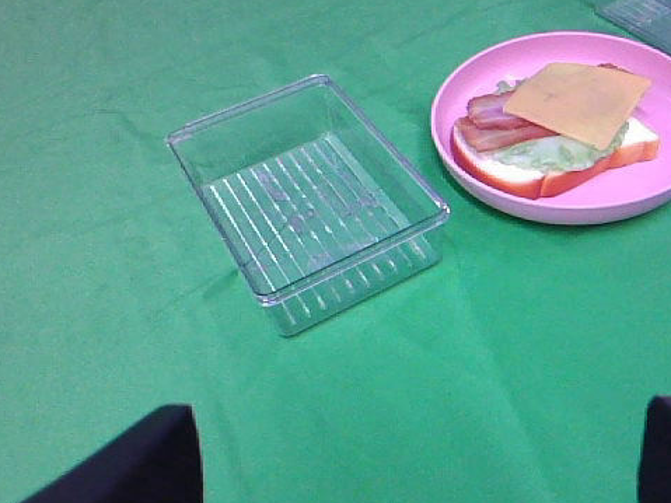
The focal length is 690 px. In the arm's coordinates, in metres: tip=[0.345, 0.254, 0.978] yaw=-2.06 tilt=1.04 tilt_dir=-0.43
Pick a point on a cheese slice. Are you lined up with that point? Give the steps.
Cheese slice: at (583, 102)
Going straight down, the gripper lands: below the picture
Gap right in the picture ≈ 0.109 m
Gap up in the picture ≈ 0.370 m
Picture right, in the arm's axes = (cos(yaw), sin(yaw)) = (cos(-2.06), sin(-2.06)) = (-0.470, -0.883)
Picture up, in the arm's axes = (-sin(yaw), cos(yaw)) = (0.883, -0.470)
Move = gap right × picture right + gap up × picture up = 0.109 × (-0.470, -0.883) + 0.370 × (0.883, -0.470) = (0.275, -0.270) m
New position = tip + move = (0.345, 0.254) + (0.275, -0.270) = (0.620, -0.016) m
Distance to move = √(0.275² + (-0.270)²) = 0.385 m
Lined up (within 0.02 m)? 0.385 ≥ 0.02, so no
